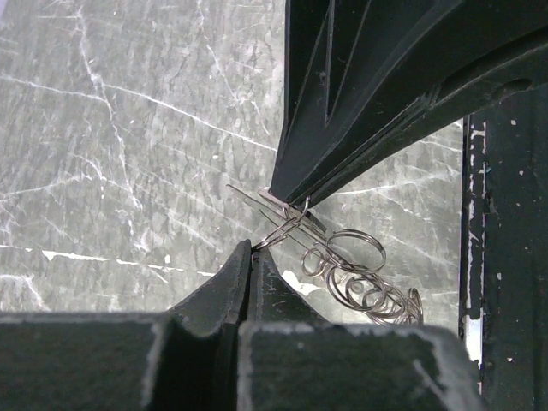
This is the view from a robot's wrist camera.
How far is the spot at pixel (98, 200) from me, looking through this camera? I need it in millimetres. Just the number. 412
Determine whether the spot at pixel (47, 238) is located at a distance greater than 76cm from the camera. nope
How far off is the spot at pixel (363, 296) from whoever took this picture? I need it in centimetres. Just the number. 28.3
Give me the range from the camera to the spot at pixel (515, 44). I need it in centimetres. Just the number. 8.2
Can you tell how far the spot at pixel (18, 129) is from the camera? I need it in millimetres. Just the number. 505
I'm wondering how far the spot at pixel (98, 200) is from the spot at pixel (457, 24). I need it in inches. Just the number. 16.2
